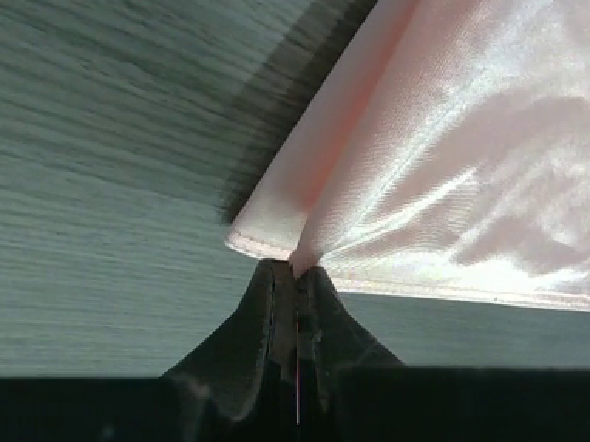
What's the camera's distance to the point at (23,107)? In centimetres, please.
11.6 cm

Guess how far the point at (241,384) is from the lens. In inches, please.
3.0 in

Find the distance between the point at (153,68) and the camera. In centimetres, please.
12.0 cm

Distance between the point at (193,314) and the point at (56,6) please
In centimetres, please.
11.6 cm

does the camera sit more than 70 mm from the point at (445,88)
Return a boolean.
true

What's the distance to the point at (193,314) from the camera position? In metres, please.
0.198 m

